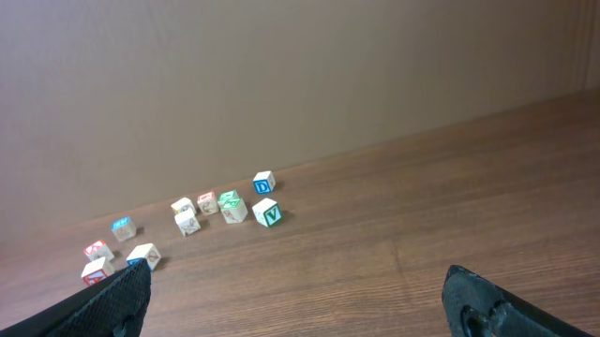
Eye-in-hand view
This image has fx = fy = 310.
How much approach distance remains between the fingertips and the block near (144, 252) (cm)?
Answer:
27.5 centimetres in the pointing direction.
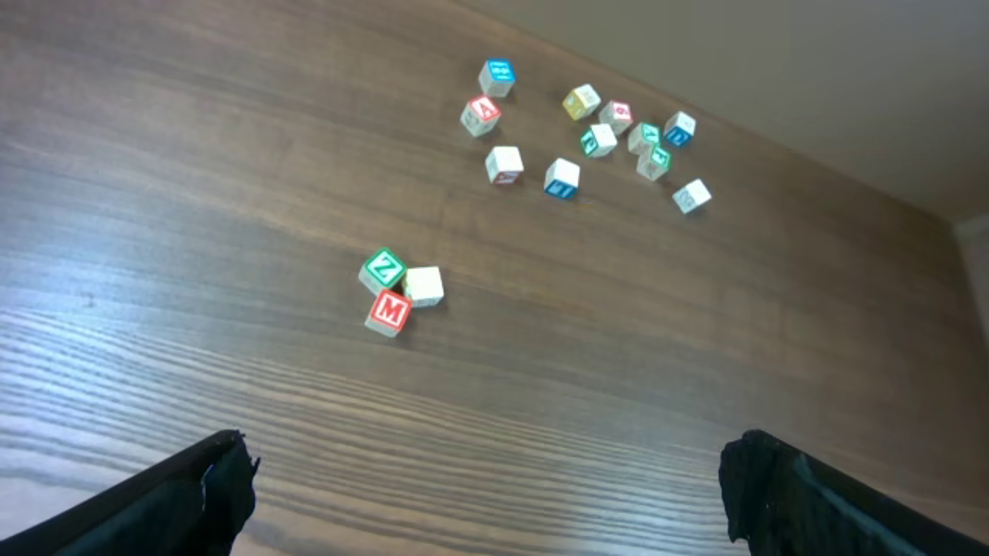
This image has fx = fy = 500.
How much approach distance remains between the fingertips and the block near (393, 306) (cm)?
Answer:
31.5 centimetres in the pointing direction.
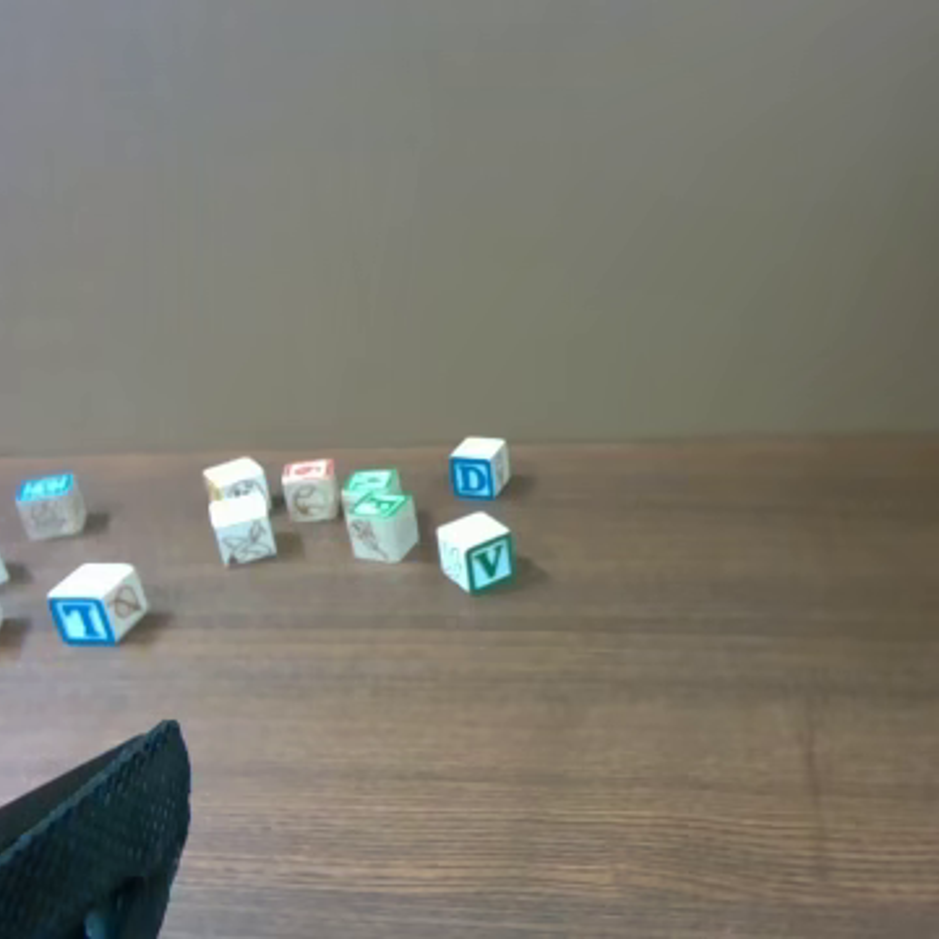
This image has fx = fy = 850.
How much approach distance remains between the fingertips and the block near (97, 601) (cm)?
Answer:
27.9 centimetres in the pointing direction.
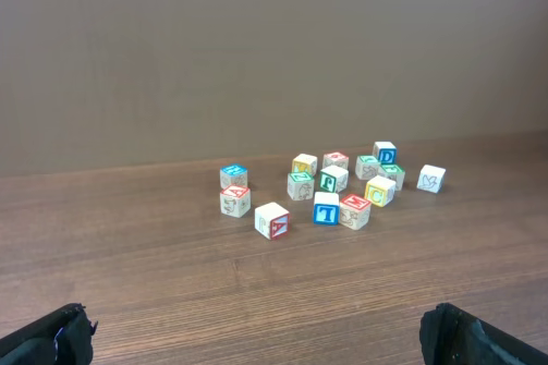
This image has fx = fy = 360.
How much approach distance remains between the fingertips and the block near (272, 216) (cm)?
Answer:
28.5 centimetres in the pointing direction.
